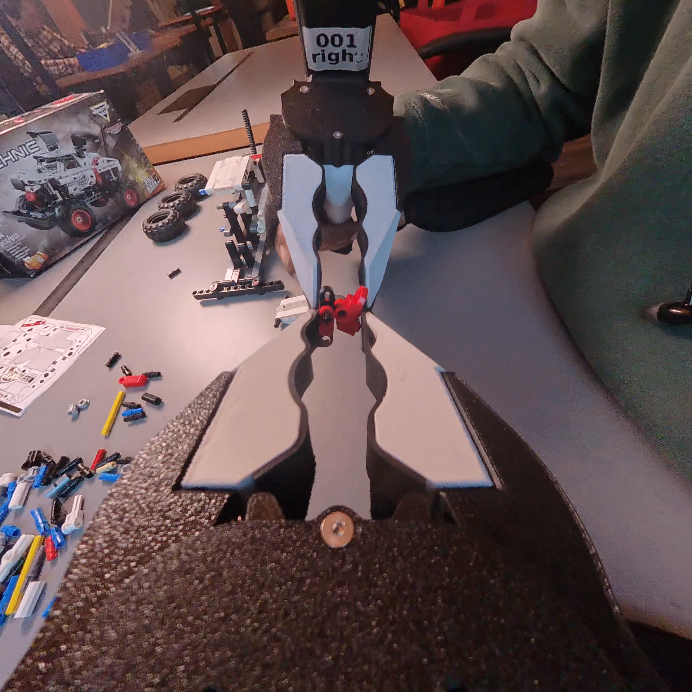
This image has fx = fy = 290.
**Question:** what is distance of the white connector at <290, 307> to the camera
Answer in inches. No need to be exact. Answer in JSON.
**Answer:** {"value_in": 11}

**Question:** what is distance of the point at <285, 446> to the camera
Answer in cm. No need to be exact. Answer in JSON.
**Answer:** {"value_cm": 7}

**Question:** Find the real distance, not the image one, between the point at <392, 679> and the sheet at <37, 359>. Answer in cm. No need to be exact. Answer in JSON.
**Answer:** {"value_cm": 42}

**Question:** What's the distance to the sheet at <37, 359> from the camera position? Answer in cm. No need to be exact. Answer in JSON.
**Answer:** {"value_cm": 30}

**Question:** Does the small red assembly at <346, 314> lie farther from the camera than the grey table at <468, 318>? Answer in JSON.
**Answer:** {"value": false}

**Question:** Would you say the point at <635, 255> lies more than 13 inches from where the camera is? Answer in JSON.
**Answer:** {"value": false}

